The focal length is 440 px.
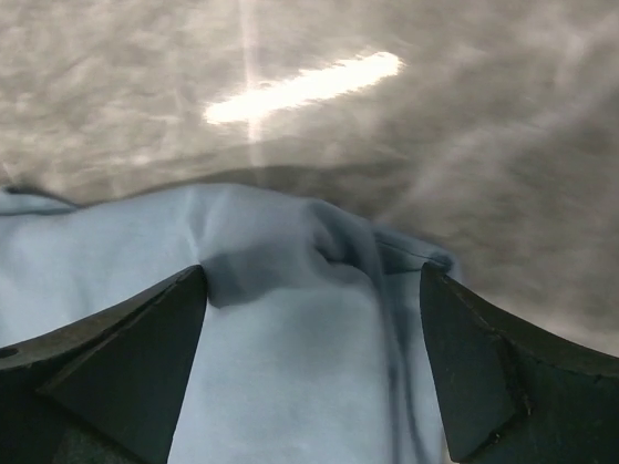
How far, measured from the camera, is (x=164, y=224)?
0.16m

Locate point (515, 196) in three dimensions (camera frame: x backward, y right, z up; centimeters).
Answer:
(-13.0, 6.3, 1.1)

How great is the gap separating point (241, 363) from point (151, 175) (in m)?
0.09

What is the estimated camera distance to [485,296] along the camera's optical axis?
0.15 metres

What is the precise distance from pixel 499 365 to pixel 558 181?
0.07 metres

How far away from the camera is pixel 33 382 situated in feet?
0.21

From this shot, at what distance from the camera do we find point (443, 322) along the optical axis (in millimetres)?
117

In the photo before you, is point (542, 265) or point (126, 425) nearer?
point (126, 425)

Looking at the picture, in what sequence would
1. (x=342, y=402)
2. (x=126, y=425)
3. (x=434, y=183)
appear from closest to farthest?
(x=126, y=425)
(x=434, y=183)
(x=342, y=402)

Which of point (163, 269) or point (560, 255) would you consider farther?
point (163, 269)

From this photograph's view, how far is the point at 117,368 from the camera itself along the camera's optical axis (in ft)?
0.30

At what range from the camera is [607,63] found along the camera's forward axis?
10.7cm

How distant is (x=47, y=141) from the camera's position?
204mm

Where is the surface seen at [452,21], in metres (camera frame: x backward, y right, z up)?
(-0.118, 0.040, 0.059)

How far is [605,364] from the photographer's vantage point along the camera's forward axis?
6.6cm

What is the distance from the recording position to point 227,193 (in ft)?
0.49

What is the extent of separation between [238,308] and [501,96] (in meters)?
0.11

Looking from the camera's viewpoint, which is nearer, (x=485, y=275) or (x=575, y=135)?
(x=575, y=135)

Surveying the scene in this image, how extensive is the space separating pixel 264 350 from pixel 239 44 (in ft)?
0.36

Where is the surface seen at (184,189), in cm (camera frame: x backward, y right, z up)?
(-15.9, -4.5, 1.5)

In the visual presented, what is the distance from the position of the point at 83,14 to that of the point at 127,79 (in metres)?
0.03

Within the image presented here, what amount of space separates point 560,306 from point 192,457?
176 mm

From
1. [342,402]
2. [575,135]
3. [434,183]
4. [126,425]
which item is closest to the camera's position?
[126,425]
